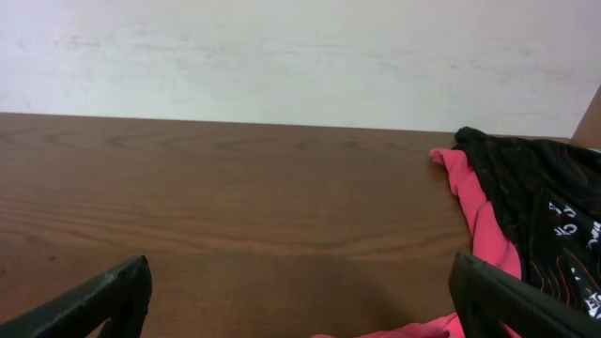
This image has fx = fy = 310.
<question>Give me the depth of the spot at [531, 108]. [centimetres]</question>
<answer>Roughly 57.4 cm from the viewpoint.</answer>
<question>Give me the depth of the spot at [224, 145]. [centimetres]</question>
<answer>Roughly 52.7 cm from the viewpoint.</answer>
<question>Give me the depth of the spot at [498, 96]. [centimetres]</question>
<answer>Roughly 56.4 cm from the viewpoint.</answer>
<question>Give me the depth of the spot at [422, 130]. [centimetres]</question>
<answer>Roughly 60.5 cm from the viewpoint.</answer>
<question>Give me the depth of the spot at [28, 57]. [centimetres]</question>
<answer>Roughly 55.8 cm from the viewpoint.</answer>
<question>Give me the depth of the spot at [205, 185]. [centimetres]</question>
<answer>Roughly 42.3 cm from the viewpoint.</answer>
<question>Looking at this photo, what's the depth of the spot at [329, 238], in centimetres?</question>
<answer>Roughly 34.6 cm from the viewpoint.</answer>
<question>I want to know how far the spot at [498, 96] is from the spot at [422, 130]. [centimetres]</question>
<answer>Around 14.6 cm.</answer>
